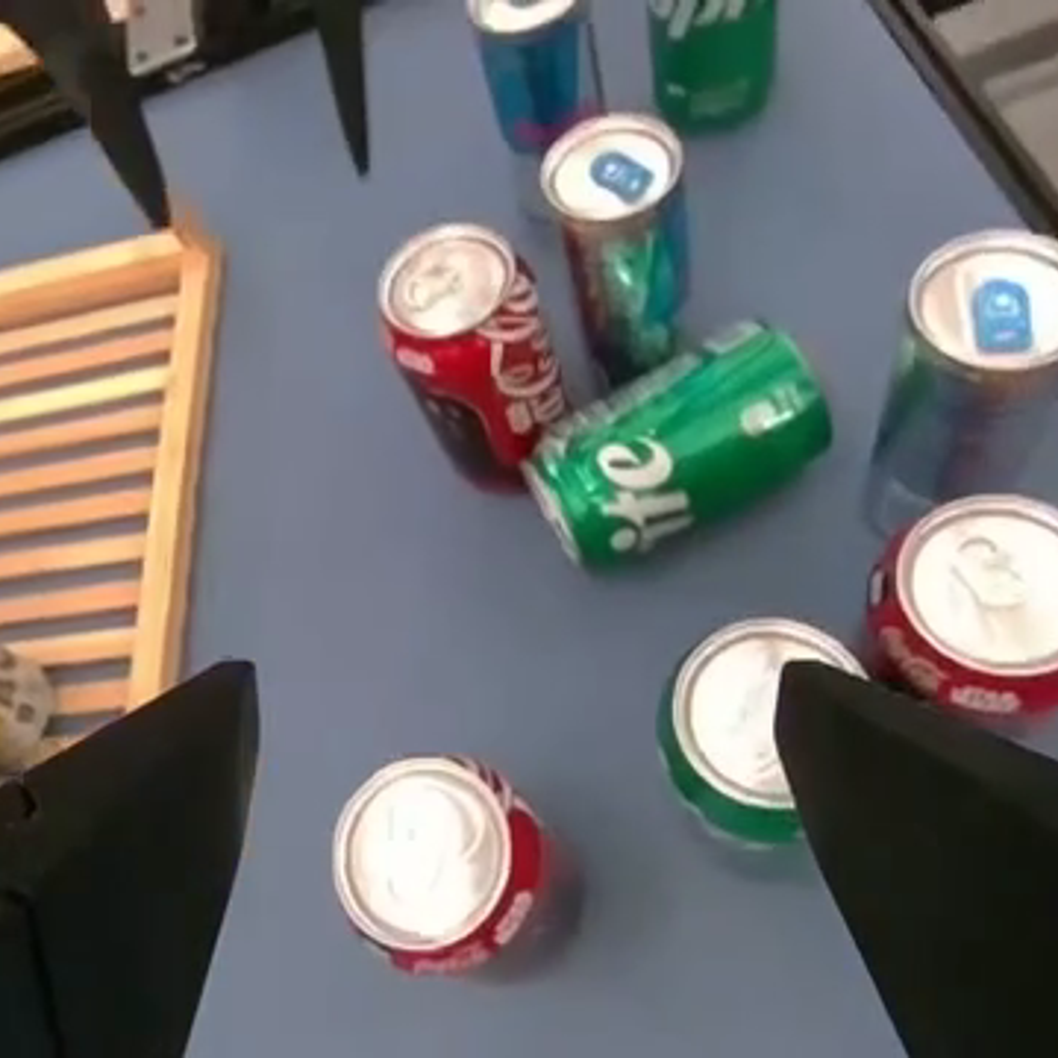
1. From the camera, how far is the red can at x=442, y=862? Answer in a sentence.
From the look of it, the red can at x=442, y=862 is 11.0 inches from the camera.
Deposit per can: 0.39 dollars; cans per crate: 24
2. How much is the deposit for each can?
The deposit is 0.39 dollars per can.
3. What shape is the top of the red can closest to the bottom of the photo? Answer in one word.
Round
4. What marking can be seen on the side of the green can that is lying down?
It has large white letters on its green side.
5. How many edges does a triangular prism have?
A triangular prism has nine edges.
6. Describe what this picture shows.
Several drink cans, most standing and one green one lying on its side, are spread over a blue-grey surface near a slatted wooden rack, with black gripper fingers at the edges.
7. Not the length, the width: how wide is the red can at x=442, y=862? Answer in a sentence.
The physical width of the red can at x=442, y=862 comes out to 2.5 inches.
